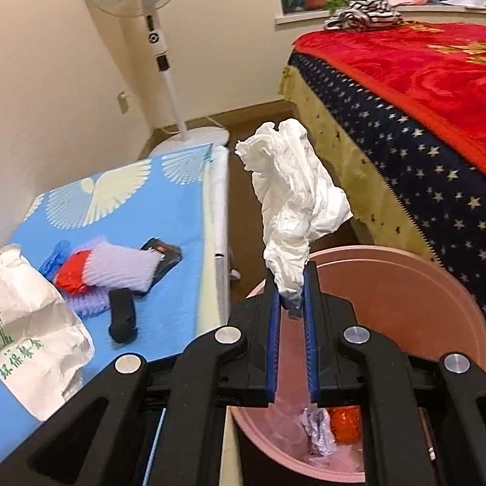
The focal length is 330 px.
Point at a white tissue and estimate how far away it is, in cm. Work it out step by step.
Location: (304, 207)
Edges: (262, 218), (346, 196)
Size in the image = sqrt((346 - 262)^2 + (218 - 196)^2) = 87 px
True size ≈ 3.4 cm
Distance = focal length * true size / size in the image = 330 * 3.4 / 87 = 12.9 cm
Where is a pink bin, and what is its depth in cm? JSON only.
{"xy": [403, 297], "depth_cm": 35.0}
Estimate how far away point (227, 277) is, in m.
0.364
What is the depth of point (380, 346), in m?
0.072
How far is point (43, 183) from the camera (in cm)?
63.9
